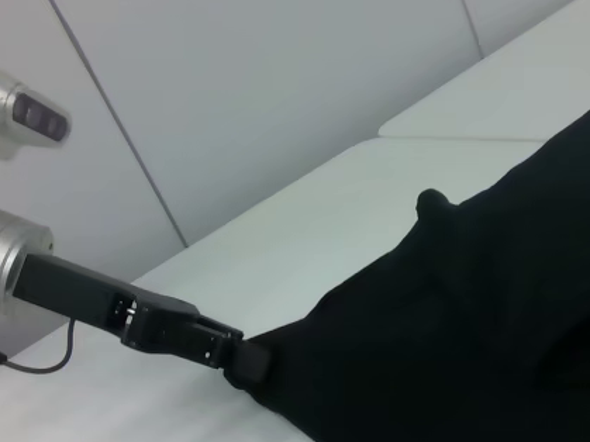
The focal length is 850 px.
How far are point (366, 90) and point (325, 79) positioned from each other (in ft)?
0.162

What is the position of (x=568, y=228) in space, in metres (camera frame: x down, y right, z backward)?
(0.005, 0.158, -0.493)

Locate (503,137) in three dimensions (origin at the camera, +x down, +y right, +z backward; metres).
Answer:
(-0.068, 0.169, -0.693)

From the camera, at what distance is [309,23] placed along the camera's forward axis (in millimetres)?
875

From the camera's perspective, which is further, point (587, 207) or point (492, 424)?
point (587, 207)

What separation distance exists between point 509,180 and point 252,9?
0.373 metres

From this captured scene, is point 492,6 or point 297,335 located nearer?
point 297,335

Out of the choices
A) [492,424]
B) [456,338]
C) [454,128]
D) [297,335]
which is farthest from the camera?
[454,128]

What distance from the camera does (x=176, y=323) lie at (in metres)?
0.466

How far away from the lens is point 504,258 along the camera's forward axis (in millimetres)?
492

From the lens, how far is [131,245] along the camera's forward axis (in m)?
0.839

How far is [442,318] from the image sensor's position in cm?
46.0

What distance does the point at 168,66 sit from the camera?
0.826 m

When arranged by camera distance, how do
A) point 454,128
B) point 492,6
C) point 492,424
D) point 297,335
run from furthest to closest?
point 492,6, point 454,128, point 297,335, point 492,424

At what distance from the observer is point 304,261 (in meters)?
0.646

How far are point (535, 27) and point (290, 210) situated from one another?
0.395 metres

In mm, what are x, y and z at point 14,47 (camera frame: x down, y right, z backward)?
(-154, -248, -772)

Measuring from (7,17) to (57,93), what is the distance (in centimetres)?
7.6

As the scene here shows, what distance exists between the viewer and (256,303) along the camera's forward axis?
61.5 centimetres

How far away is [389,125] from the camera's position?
0.873 meters

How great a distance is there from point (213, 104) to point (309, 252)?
253 millimetres

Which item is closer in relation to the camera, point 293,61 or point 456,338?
point 456,338

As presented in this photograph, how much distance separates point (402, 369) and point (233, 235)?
0.369 metres
